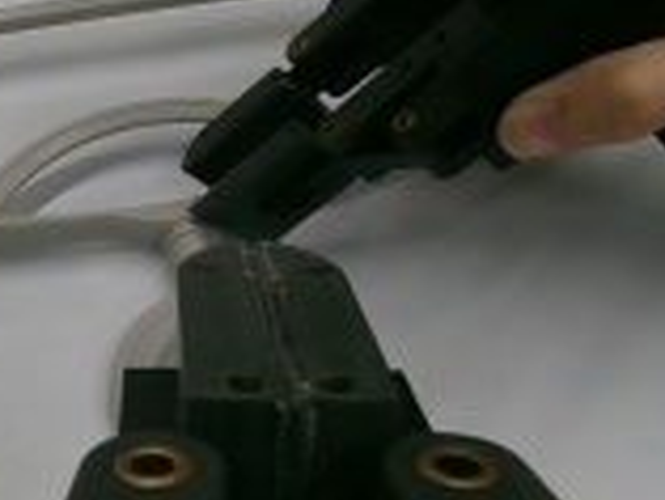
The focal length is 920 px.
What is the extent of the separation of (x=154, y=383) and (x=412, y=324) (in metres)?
0.168

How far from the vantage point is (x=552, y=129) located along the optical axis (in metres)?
0.226

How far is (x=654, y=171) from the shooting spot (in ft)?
1.032

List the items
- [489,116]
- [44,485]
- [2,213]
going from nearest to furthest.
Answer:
1. [44,485]
2. [489,116]
3. [2,213]

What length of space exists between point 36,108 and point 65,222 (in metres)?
0.060

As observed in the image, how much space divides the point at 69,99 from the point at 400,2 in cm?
11.5

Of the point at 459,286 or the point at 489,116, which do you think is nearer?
the point at 489,116

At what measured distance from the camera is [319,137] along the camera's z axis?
23.9 centimetres

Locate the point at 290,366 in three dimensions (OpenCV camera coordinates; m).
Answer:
(-0.004, 0.011, 0.089)

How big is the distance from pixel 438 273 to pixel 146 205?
85 millimetres

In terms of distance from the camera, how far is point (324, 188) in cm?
24.6

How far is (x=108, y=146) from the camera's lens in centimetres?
28.5

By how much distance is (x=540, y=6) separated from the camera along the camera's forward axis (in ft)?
0.702

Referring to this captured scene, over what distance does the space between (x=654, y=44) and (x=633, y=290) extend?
8.0 cm

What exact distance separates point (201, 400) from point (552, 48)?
162 mm

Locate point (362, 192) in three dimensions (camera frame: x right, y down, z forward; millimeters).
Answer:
(8, -17, 287)

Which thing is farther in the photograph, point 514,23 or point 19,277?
point 19,277

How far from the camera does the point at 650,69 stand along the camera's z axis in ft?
0.726

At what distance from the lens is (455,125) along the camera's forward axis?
23.0cm

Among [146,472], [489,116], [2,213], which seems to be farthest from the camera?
[2,213]

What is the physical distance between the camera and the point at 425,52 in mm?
227

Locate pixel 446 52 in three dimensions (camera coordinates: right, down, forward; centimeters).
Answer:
(2.5, -4.6, 22.4)

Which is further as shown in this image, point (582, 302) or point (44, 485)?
point (582, 302)
